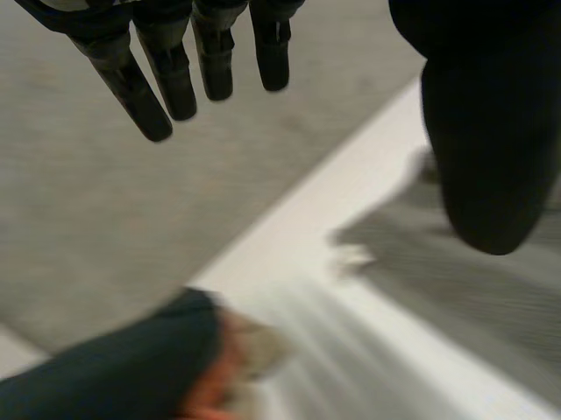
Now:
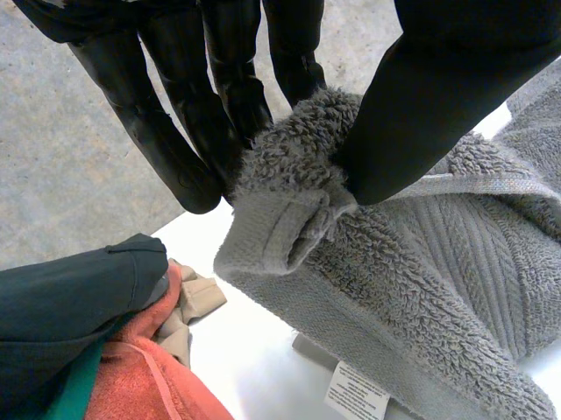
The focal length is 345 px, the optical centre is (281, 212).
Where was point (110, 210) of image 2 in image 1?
[150, 261]
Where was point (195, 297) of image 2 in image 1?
[257, 351]
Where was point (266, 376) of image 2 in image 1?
out of view
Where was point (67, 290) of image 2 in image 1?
[125, 375]
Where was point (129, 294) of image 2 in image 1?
[190, 364]
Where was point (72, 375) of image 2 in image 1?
out of view
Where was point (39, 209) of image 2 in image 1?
[82, 270]
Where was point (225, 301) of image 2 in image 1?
[290, 351]
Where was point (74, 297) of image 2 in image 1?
[133, 381]
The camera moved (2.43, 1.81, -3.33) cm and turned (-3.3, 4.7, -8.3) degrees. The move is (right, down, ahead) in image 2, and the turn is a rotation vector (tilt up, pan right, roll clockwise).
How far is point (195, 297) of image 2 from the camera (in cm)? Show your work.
Match in image 1: (257, 351)
Lens distortion: small
Without the rotation = (257, 351) rotated by (3.3, -4.7, 8.3) degrees = (211, 323)
Disparity in y = 323 - 297 = 26 px
Pixels from centre = 323 - 212 = 111 px
Depth = (focal length * move down - pixels from centre * move ahead) / disparity = (345 * 1.81 - 111 * (-3.33)) / 26 = (624.45 - (-369.63)) / 26 = 994.08 / 26 = 38.2 cm
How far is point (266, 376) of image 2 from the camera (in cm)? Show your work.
Match in image 1: out of view, so can't triangulate
Depth: about 29.4 cm
